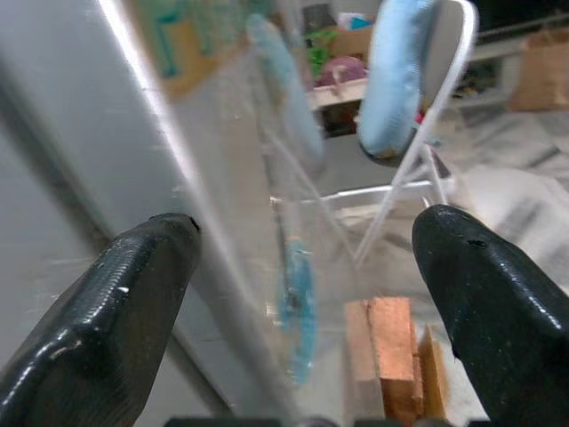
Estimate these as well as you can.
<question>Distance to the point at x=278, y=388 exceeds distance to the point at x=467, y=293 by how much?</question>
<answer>around 62 mm</answer>
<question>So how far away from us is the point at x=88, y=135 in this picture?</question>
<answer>around 88 mm</answer>
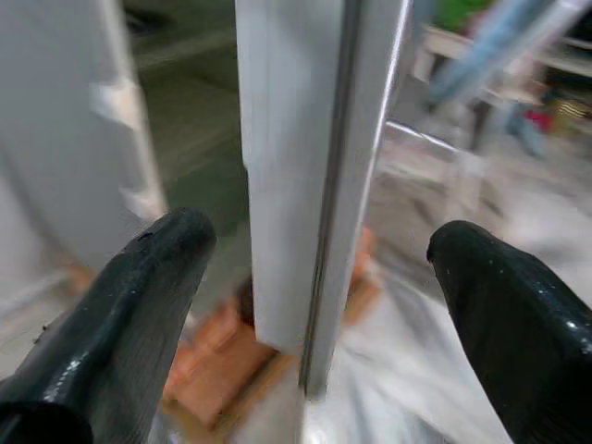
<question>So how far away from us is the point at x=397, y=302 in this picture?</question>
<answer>around 1036 mm</answer>
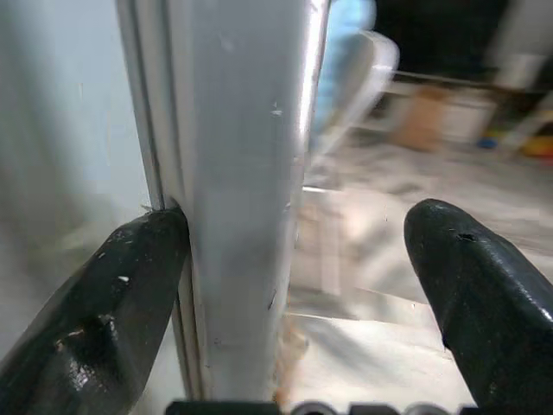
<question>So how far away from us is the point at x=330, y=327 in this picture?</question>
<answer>around 1027 mm</answer>
